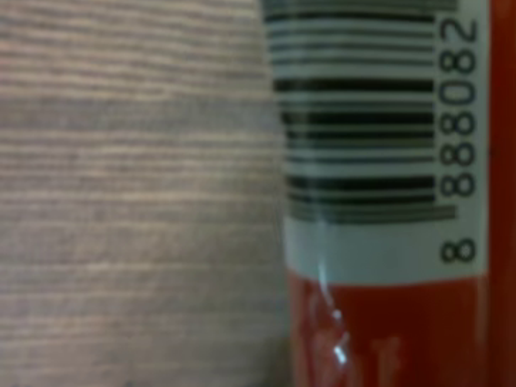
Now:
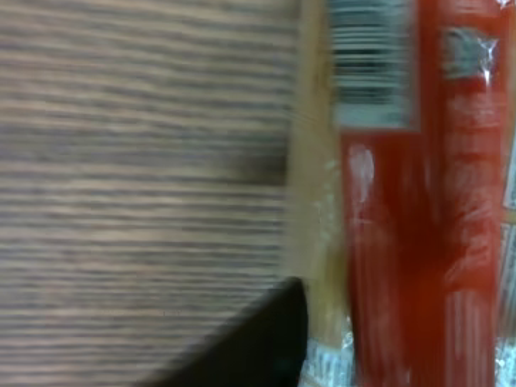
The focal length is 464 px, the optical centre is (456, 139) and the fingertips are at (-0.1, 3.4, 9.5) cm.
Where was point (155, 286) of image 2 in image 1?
[177, 242]
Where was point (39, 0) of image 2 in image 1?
out of view
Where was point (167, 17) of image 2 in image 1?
out of view
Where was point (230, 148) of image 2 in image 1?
[244, 115]
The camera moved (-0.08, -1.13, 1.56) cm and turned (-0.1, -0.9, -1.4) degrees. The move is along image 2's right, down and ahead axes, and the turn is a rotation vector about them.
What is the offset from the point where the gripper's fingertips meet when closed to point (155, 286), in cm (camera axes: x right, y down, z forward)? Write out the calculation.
In image 1: (177, 242)
Lens distortion: small
Corrected for the turn = (177, 242) rotated by (0.1, 0.9, 1.4) degrees = (185, 234)
Shift in y = 234 − 286 = -52 px
Pixels from centre = 234 − 139 = 95 px
Depth = (focal length × move down − pixels from centre × move ahead) / shift = (464 × (-1.13) − 95 × 1.56) / (-52) = (-524.32 − 148.2) / (-52) = -672.52 / (-52) = 12.9 cm
Right of the camera ≈ -8.5 cm
Down from the camera ≈ 4.2 cm
Offset = (right, down, depth) − fingertips = (-8.5, 4.2, 12.9) − (-0.1, 3.4, 9.5) = (-8.4, 0.8, 3.4) cm
Between the fingers? no
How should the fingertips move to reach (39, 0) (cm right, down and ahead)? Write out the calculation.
In image 1: out of view, so can't triangulate
Depth by eye ≈ 10.9 cm
Right of the camera ≈ -10.0 cm
Down from the camera ≈ -3.3 cm
Offset = (right, down, depth) − fingertips = (-10.0, -3.3, 10.9) − (-0.1, 3.4, 9.5) = (-9.9, -6.7, 1.4) cm
Between the fingers? no
